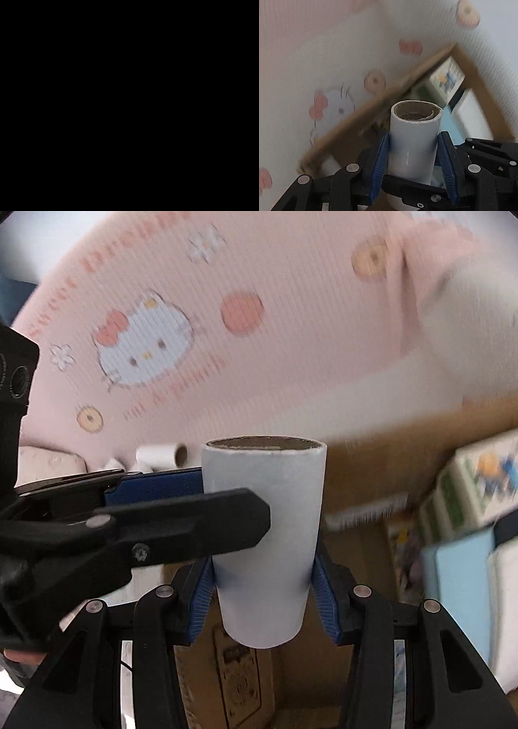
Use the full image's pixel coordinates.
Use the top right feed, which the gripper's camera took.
Query: I'm trying to figure out how much farther back pixel (509, 58) is than the roll at (414, 143). Any idea?
Result: about 16.9cm
Query: Next, the distance between pixel (509, 58) and pixel (437, 60).
Result: about 17.7cm
Query: How far back from the lens is pixel (464, 180)?
Result: about 7.1cm
Query: How far from the camera would you say pixel (423, 159) is?
Result: about 11.6cm
Query: Pixel (437, 60) and pixel (351, 1): which of them is farther from the lens?
Result: pixel (351, 1)
